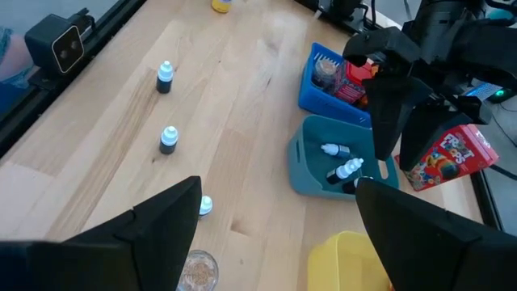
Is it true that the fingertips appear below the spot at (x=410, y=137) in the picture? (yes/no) Yes
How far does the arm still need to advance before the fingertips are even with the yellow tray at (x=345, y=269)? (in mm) 164 mm
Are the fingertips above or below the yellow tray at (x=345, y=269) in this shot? Above
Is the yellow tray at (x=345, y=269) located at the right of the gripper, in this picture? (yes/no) Yes
